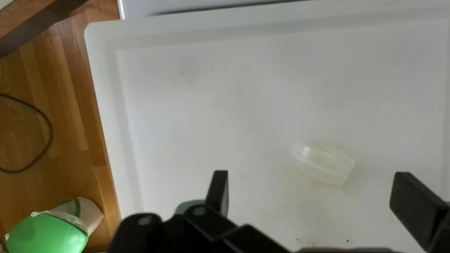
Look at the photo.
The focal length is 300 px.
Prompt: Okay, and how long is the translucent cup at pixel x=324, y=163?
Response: My estimate is 52 mm.

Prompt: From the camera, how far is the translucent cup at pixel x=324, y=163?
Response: Roughly 244 mm.

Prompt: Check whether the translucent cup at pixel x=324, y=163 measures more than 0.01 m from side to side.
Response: yes

